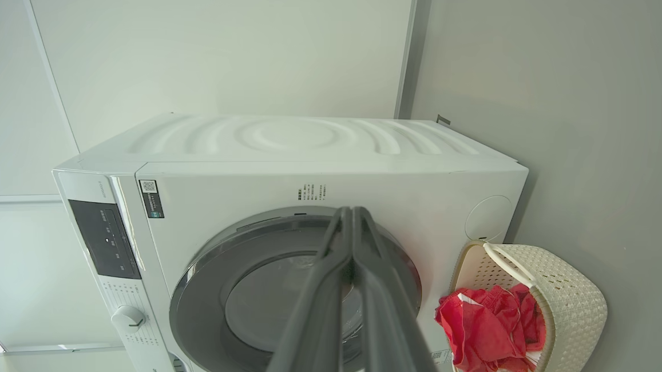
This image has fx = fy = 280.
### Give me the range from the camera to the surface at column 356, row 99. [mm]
Maybe 986 mm.

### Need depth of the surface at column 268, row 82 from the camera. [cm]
Close to 96 cm.

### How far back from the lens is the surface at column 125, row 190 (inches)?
Roughly 17 in from the viewpoint.

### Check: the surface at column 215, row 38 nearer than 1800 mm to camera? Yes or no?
Yes.

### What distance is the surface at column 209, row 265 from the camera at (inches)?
Maybe 18 in.

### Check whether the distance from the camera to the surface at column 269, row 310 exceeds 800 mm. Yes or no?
No.

